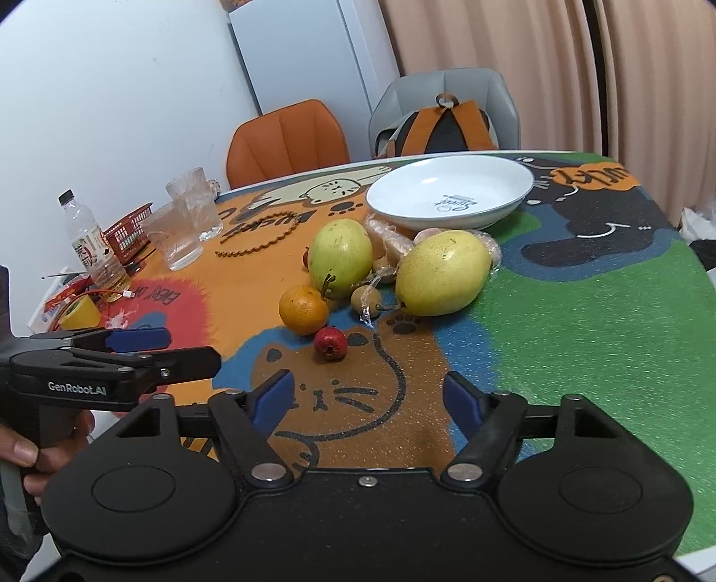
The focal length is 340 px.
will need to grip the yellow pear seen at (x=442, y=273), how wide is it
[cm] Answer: 7.7 centimetres.
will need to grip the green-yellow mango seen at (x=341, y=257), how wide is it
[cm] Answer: 6.7 centimetres.
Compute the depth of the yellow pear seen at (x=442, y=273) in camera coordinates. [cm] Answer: 22.8 centimetres.
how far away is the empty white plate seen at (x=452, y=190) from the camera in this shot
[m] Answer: 0.429 metres.
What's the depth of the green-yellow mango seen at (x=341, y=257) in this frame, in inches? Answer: 11.0 inches.
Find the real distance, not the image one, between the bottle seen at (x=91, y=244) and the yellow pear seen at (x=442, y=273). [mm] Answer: 575 millimetres.
